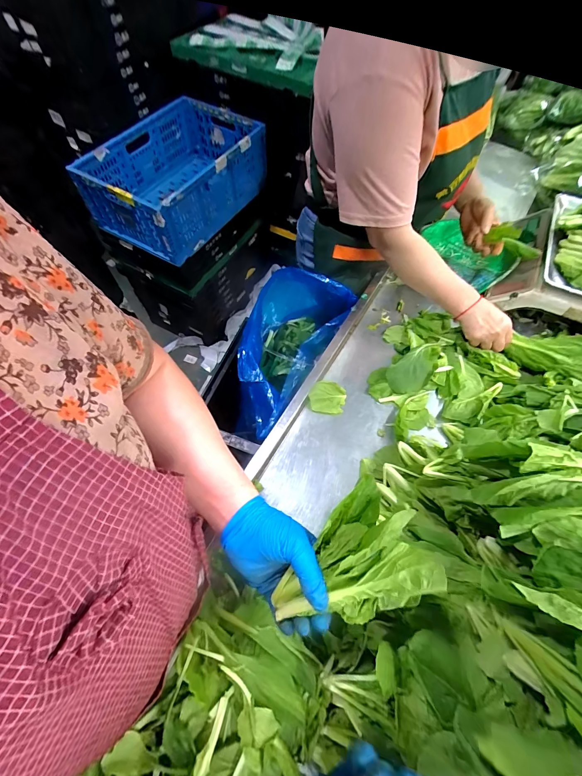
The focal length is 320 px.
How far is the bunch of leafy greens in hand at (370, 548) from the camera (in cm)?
31.6
